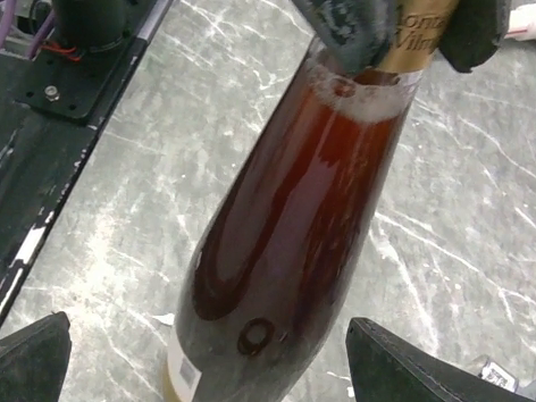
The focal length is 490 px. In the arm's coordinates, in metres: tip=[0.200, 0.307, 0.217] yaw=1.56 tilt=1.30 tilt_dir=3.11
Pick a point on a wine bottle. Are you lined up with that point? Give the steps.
Wine bottle: pixel (277, 250)
Spot straight below the gripper: (194, 396)
Gap right in the picture ≈ 0.025 m
Gap up in the picture ≈ 0.030 m
Picture right, in the arm's axes = (cos(yaw), sin(yaw)) = (cos(1.56), sin(1.56)) = (0.011, 1.000)
Picture up, in the arm's axes = (-sin(yaw), cos(yaw)) = (-1.000, 0.011)
Move = gap right × picture right + gap up × picture up = 0.025 × (0.011, 1.000) + 0.030 × (-1.000, 0.011) = (-0.030, 0.025) m
New position = tip + move = (0.200, 0.307) + (-0.030, 0.025) = (0.170, 0.332) m
Distance to move = √((-0.030)² + 0.025²) = 0.039 m
Lined up (within 0.02 m)? 0.039 ≥ 0.02, so no
